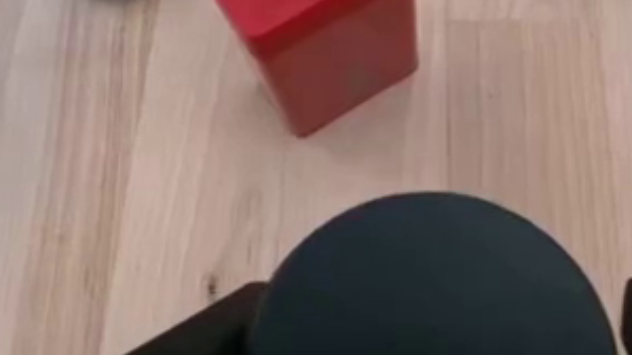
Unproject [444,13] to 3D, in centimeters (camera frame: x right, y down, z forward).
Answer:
(4.1, -5.1, 21.3)

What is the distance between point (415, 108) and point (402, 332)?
128 millimetres

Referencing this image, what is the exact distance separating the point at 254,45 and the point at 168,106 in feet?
0.215

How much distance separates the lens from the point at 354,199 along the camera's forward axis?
0.640ft

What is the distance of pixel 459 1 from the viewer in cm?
21.4

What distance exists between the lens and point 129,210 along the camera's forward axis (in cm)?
20.7

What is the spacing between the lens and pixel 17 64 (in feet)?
0.768

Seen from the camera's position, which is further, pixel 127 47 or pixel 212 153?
pixel 127 47

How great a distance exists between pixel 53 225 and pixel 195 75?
6.1 cm

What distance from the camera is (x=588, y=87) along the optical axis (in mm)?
195

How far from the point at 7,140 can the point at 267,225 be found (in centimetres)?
8.9

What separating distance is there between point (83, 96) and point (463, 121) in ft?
0.390

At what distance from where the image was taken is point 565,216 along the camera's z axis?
0.182m

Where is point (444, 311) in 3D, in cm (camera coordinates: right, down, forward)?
(1.6, 1.6, 8.2)

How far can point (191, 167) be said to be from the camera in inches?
8.20

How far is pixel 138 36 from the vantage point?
230 millimetres

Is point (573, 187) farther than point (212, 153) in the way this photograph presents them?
No

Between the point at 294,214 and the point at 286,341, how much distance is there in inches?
4.44

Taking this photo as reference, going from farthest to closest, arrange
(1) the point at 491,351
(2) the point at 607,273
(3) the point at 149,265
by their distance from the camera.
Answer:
(3) the point at 149,265 → (2) the point at 607,273 → (1) the point at 491,351

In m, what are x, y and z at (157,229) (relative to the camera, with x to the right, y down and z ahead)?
(-0.045, 0.015, 0.203)

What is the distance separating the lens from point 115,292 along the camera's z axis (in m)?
0.198

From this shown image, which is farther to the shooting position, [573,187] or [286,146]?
[286,146]

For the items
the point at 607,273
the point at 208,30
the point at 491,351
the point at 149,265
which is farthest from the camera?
the point at 208,30
